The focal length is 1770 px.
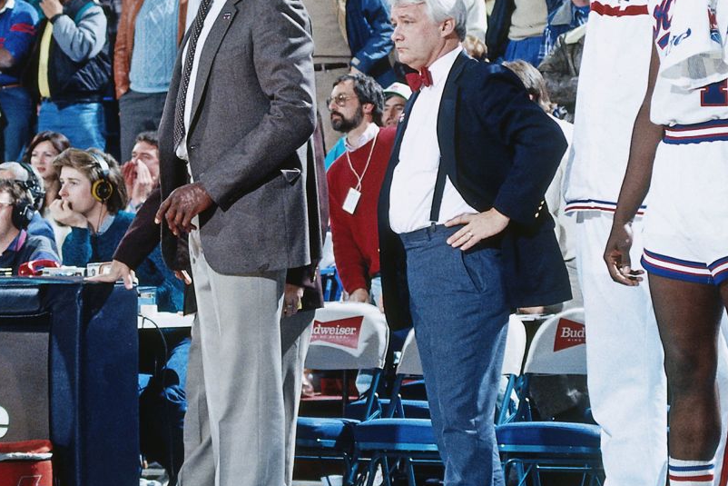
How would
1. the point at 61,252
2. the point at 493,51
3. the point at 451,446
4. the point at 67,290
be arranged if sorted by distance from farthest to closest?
the point at 493,51 > the point at 61,252 > the point at 67,290 > the point at 451,446

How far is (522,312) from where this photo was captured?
7.08m

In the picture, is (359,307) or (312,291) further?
(359,307)

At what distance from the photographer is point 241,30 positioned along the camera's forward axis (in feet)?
17.8

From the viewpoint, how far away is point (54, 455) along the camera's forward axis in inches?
249

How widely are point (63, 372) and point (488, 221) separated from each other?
1909mm

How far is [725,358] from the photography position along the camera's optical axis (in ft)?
17.0

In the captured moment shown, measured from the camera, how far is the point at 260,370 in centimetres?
537

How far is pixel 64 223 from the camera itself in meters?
8.39

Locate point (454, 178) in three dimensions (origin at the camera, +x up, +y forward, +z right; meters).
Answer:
(0.19, 5.25, 0.27)

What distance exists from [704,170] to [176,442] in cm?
317

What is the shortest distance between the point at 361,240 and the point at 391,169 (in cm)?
264

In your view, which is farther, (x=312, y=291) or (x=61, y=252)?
(x=61, y=252)

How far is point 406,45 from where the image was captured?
5315 millimetres

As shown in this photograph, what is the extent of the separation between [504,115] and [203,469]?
189 centimetres

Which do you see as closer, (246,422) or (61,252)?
(246,422)

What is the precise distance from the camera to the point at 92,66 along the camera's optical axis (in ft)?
35.6

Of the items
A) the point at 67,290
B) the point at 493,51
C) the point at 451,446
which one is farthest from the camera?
the point at 493,51

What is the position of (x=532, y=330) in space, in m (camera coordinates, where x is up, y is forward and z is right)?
(-0.35, 7.19, 0.68)

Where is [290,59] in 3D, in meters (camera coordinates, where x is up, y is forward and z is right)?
(0.56, 5.36, -0.22)

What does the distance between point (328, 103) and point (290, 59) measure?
452 cm

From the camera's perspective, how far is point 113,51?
11.3 m

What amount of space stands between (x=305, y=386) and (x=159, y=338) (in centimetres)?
79
